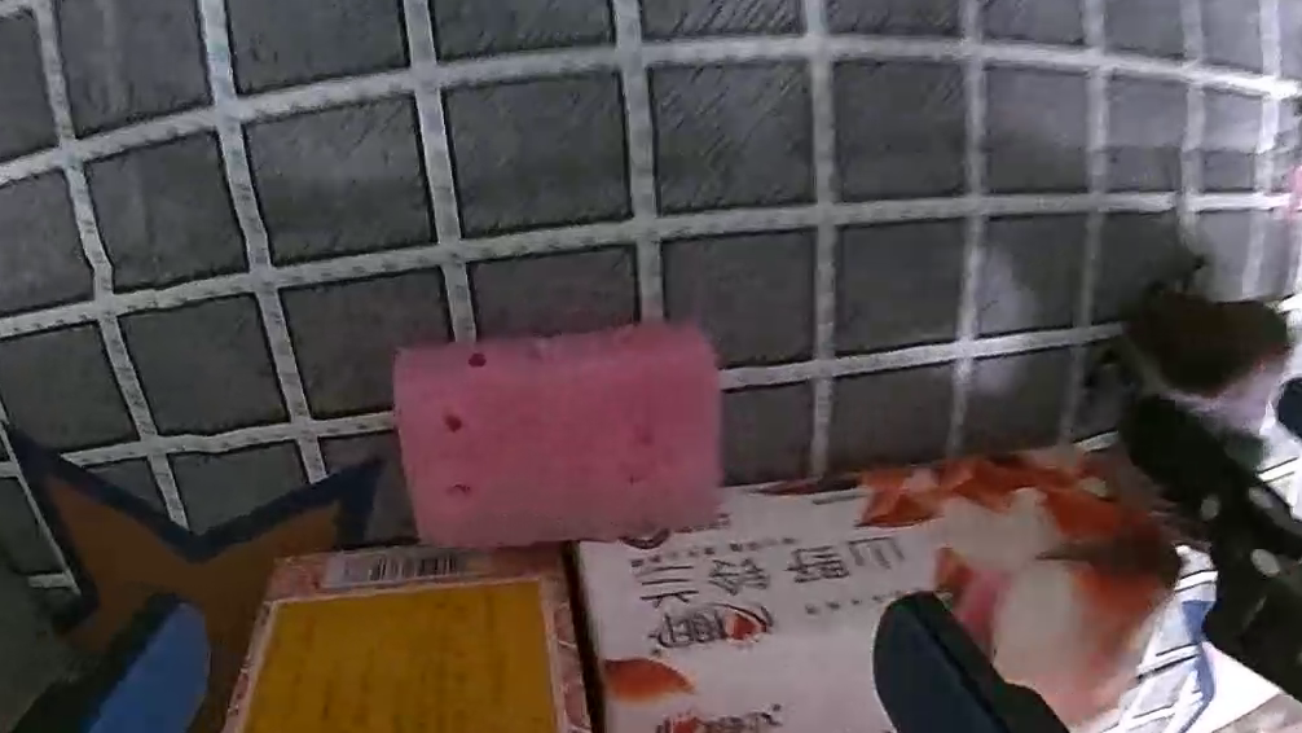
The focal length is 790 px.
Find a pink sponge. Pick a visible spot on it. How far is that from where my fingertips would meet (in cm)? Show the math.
Where the fingertips would meet: at (539, 578), depth ≈ 13.1 cm
Pink sponge: at (570, 435), depth ≈ 19.0 cm
Forward = object depth - fingertip depth = 19.0 - 13.1 = 5.9 cm
Right of the fingertips ≈ 0.7 cm
Down from the fingertips ≈ -1.9 cm
Straight-line distance = √(forward² + right² + down²) = √(5.9² + 0.7² + (-1.9)²) = 6.2 cm
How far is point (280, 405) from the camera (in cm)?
19.8
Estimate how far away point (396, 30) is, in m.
0.158
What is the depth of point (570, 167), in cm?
17.5
